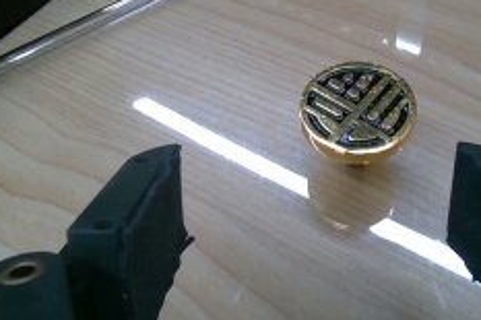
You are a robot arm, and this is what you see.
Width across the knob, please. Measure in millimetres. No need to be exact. ~32 millimetres
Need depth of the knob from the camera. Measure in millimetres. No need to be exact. ~125 millimetres
